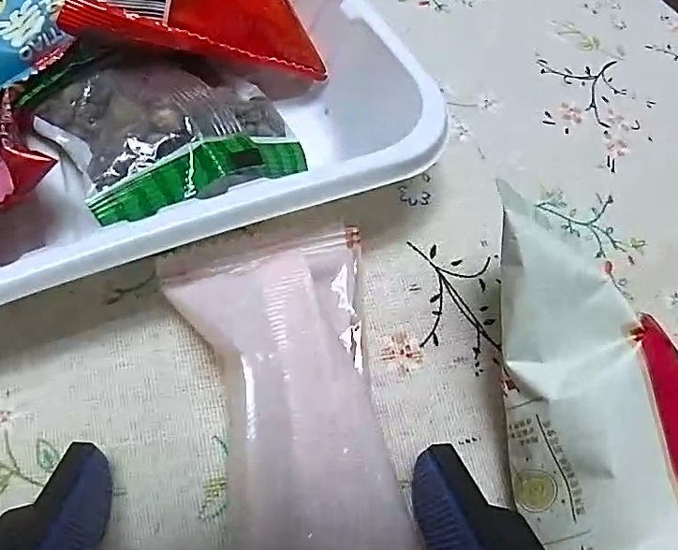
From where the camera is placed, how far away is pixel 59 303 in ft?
0.431

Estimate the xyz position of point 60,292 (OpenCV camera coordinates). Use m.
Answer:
(-0.069, 0.004, 0.133)

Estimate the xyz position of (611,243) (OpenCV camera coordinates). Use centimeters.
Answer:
(8.4, -1.0, 16.3)

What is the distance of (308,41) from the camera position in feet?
0.503

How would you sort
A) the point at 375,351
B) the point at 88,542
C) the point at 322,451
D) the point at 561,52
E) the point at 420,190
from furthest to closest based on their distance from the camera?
1. the point at 561,52
2. the point at 420,190
3. the point at 375,351
4. the point at 322,451
5. the point at 88,542

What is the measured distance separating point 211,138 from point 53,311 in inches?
2.27

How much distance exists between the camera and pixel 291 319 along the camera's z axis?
0.118 meters

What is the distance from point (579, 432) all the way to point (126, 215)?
104 mm

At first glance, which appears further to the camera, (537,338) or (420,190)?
(420,190)

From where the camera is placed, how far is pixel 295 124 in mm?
161

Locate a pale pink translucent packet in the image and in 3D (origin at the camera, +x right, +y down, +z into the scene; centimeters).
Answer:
(316, 456), at (-0.4, 3.5, 10.8)

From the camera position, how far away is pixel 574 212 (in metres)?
0.167

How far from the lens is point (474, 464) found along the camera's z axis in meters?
0.124

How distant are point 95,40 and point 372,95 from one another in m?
0.077

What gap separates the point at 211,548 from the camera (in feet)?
0.356

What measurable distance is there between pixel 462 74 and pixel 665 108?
91mm

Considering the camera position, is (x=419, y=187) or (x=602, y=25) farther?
(x=602, y=25)

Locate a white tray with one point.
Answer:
(372, 147)

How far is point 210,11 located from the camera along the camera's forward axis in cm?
13.9
